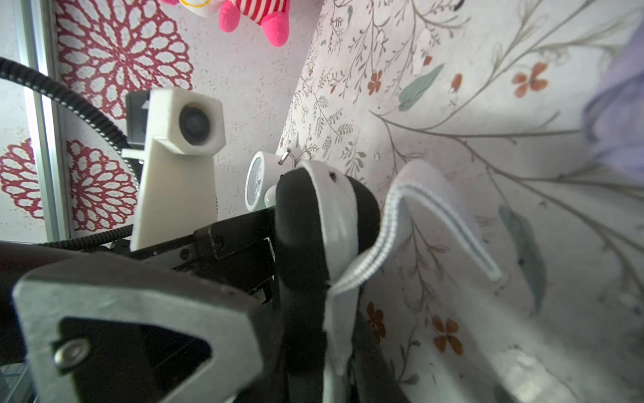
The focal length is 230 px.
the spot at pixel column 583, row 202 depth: 7.1 cm.
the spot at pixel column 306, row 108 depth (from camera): 32.2 cm.
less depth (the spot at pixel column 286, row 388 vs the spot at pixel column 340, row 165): The spot at pixel column 286, row 388.
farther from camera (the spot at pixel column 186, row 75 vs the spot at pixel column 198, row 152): The spot at pixel column 186, row 75.
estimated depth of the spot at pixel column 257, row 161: 32.8 cm.
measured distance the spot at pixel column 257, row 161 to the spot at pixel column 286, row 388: 28.5 cm.
